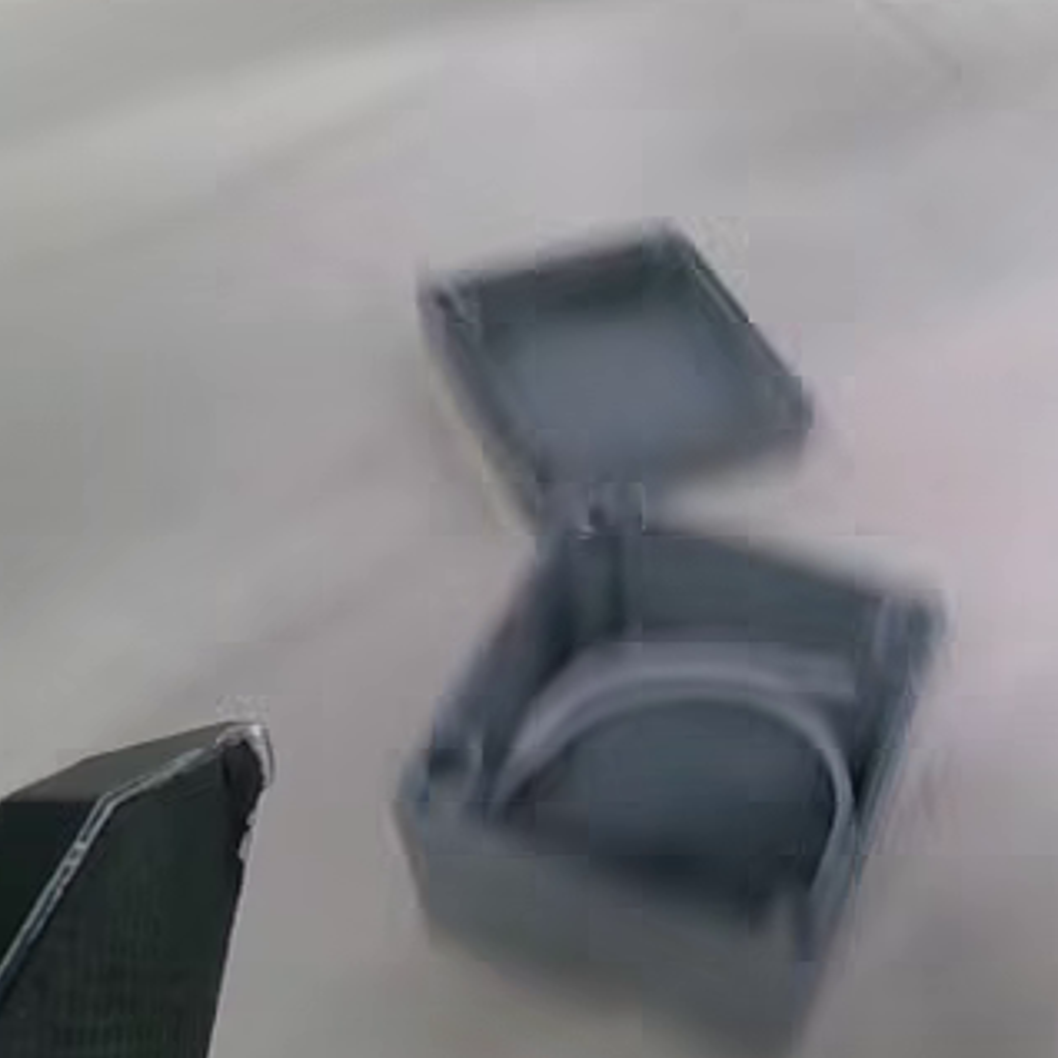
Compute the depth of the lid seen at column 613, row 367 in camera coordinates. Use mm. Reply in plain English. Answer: In camera coordinates, the lid seen at column 613, row 367 has a depth of 304 mm.
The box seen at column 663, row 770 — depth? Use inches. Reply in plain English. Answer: From the viewpoint of this photo, the box seen at column 663, row 770 is 7.7 in away.
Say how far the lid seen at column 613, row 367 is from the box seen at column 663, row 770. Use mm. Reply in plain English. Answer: Taking depth into account, the lid seen at column 613, row 367 and the box seen at column 663, row 770 are 139 mm apart.
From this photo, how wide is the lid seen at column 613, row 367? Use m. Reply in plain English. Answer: The width across the lid seen at column 613, row 367 works out to 0.071 m.
